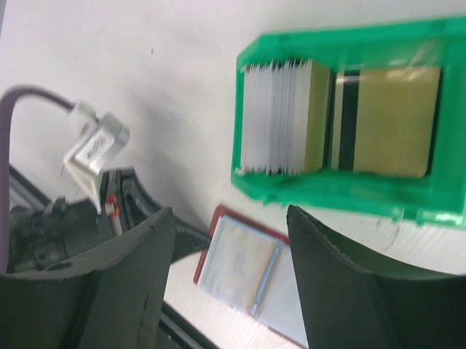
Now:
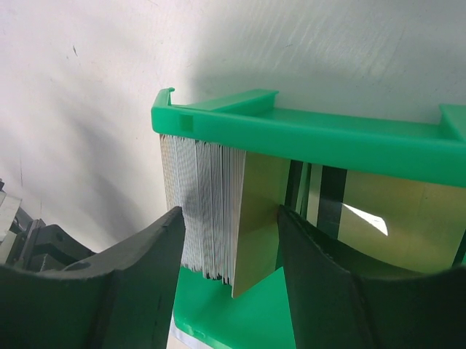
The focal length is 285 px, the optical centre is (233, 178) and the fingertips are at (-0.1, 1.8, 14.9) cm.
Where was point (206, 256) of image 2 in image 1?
[270, 157]
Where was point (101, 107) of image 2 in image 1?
[169, 89]
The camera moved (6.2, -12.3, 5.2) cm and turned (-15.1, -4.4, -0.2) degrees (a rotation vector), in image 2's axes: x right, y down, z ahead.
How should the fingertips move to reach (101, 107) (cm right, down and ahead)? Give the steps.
In image 1: (169, 89)
Lens distortion: small
Without the rotation = (169, 89) rotated by (15.1, 4.4, 0.2) degrees = (186, -1)
Parallax in y = -1 - 107 = -108 px
Pixels from centre = -1 - 178 = -179 px
Depth = (focal length * move down - pixels from centre * move ahead) / parallax = (285 * (-12.3) - (-179) * 5.2) / (-108) = (-3505.5 - (-930.8)) / (-108) = -2574.7 / (-108) = 23.8 cm
Right of the camera = (x - centre x) * depth / focal length = (101 - 233) * 23.8 / 285 = -11.0 cm
Down from the camera = (y - centre y) * depth / focal length = (107 - 178) * 23.8 / 285 = -5.9 cm
Offset = (right, down, depth) - fingertips = (-11.0, -5.9, 23.8) - (-0.1, 1.8, 14.9) = (-10.9, -7.7, 8.9) cm
Between the fingers? no
